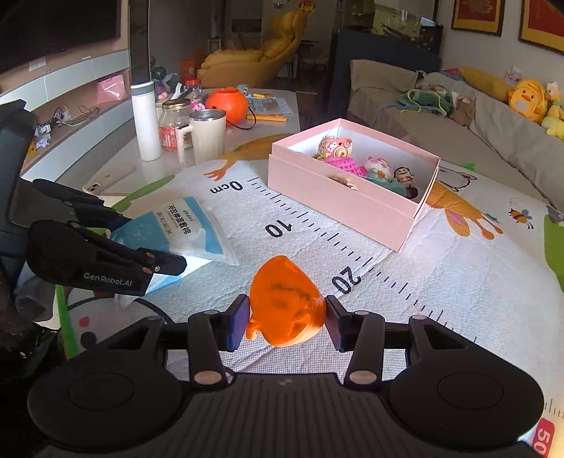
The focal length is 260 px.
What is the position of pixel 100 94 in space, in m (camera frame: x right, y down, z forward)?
(-1.681, -1.300, 1.655)

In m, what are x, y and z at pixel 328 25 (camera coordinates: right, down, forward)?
(0.667, -3.362, 3.087)

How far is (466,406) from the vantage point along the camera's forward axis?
0.123 feet

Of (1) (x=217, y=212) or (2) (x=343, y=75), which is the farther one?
(2) (x=343, y=75)

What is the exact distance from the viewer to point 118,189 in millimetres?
536

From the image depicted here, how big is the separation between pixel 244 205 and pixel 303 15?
2.128 m

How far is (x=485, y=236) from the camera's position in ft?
1.069

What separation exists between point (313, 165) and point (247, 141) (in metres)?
0.532

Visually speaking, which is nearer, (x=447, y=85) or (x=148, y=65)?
(x=447, y=85)

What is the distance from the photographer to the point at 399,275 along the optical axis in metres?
0.261

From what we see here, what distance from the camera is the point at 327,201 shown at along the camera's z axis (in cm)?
30.9

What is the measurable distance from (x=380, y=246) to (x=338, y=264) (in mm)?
64

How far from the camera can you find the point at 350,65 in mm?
1797

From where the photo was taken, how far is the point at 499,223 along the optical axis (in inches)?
16.86

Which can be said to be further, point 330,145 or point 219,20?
point 219,20

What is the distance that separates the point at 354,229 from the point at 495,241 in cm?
25.2

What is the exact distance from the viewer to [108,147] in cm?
160.9

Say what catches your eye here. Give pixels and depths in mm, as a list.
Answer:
- orange toy [286, 303]: 120 mm
